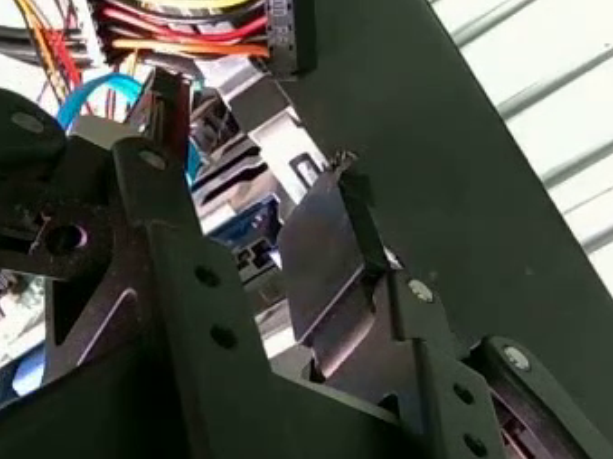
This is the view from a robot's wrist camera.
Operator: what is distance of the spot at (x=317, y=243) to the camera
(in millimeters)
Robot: 145 mm.
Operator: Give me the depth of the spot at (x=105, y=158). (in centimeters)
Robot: 11.1 cm.
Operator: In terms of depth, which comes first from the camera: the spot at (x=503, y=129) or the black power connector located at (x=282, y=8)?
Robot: The black power connector located at (x=282, y=8).
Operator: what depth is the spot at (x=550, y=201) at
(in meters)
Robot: 0.170 m.
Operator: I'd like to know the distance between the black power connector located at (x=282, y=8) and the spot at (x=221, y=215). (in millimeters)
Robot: 75 mm.
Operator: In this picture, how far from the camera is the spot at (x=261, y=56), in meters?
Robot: 0.153 m.
